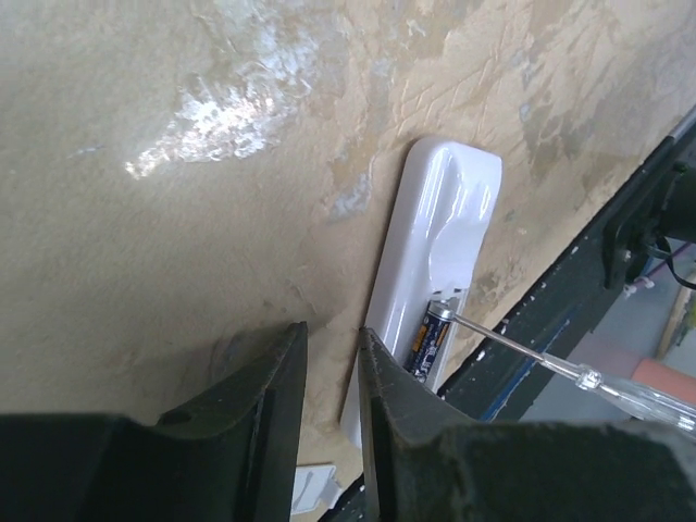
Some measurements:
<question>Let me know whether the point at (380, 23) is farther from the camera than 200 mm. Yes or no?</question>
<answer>No</answer>
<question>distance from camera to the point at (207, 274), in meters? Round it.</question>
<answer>0.12 m</answer>
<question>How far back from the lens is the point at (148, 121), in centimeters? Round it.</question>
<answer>10 cm</answer>
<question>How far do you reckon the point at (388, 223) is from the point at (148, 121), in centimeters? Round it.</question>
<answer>9 cm</answer>
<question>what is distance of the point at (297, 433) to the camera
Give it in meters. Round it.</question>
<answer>0.13 m</answer>
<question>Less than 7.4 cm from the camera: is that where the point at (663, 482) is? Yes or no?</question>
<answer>Yes</answer>
